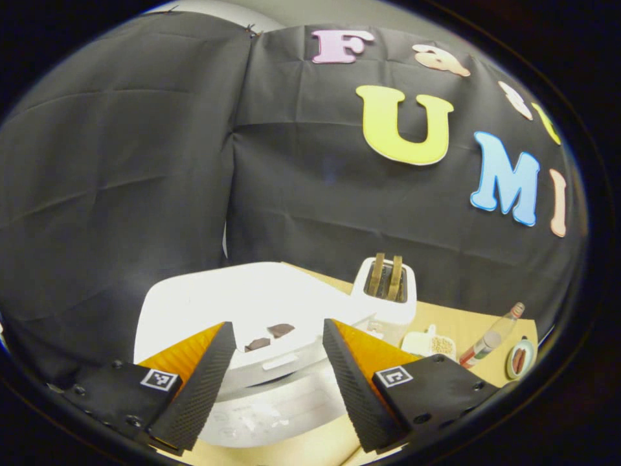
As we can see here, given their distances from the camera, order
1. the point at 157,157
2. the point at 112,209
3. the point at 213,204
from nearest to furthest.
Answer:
the point at 112,209, the point at 157,157, the point at 213,204

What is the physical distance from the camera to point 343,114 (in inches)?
24.17

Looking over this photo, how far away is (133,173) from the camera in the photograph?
0.48m

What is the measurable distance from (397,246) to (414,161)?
13.24 inches

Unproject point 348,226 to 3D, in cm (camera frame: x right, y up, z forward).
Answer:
(13.5, 2.6, 73.1)

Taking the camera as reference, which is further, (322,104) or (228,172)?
(228,172)

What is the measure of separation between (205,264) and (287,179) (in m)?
0.59

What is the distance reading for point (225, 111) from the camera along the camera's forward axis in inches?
27.72

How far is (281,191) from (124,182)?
59.1 centimetres

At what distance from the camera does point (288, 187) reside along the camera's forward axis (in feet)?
2.50

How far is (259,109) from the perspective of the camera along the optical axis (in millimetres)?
707

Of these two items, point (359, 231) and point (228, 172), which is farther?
point (228, 172)

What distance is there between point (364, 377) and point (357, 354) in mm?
24

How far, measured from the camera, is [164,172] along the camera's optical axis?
1.944 feet

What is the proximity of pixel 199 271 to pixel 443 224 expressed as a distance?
1.05 meters

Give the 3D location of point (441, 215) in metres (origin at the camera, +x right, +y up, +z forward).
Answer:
(0.453, 0.067, 0.607)

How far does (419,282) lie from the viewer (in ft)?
2.31

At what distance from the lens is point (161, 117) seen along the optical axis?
488mm

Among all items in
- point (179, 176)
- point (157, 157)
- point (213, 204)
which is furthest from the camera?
point (213, 204)

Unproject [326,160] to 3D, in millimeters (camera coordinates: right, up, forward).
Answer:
(62, 286, 684)

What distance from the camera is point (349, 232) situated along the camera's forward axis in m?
0.74

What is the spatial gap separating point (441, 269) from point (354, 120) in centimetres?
67.3

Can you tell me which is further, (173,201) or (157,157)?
(173,201)
